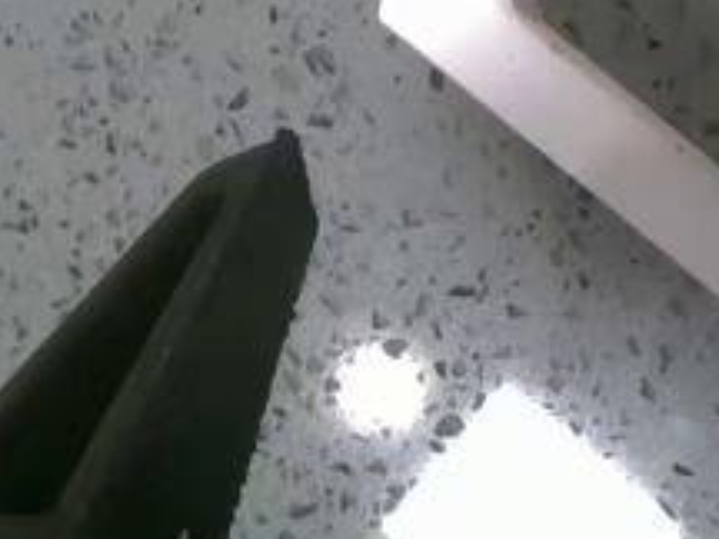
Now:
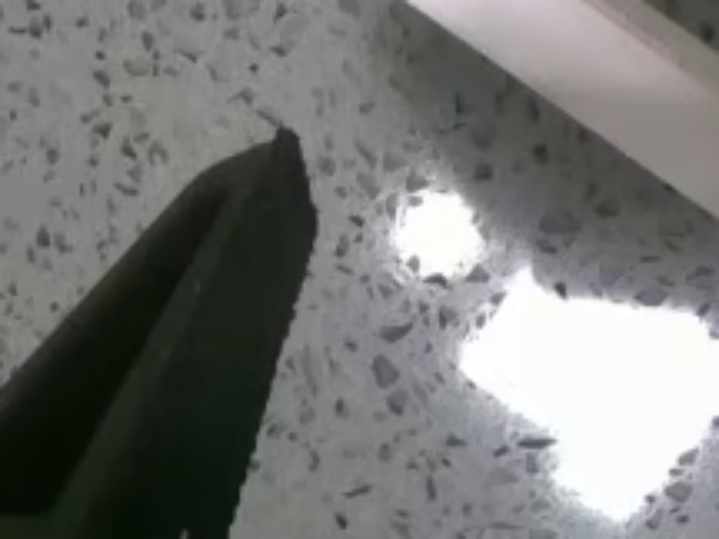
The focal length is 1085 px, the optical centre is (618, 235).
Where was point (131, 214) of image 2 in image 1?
hidden
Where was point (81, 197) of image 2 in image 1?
hidden
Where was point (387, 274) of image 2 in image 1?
[300, 459]
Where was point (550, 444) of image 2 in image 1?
out of view
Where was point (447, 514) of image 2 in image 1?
out of view
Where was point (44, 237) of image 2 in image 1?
hidden
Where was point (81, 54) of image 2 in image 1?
[60, 251]
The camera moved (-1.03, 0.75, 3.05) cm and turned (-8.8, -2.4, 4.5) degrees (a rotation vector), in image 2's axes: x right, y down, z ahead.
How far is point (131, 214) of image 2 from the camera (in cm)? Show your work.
In image 1: hidden, so can't triangulate
Depth ≈ 16.2 cm
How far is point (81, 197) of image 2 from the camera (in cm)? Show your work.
In image 1: hidden, so can't triangulate
Depth ≈ 16.2 cm
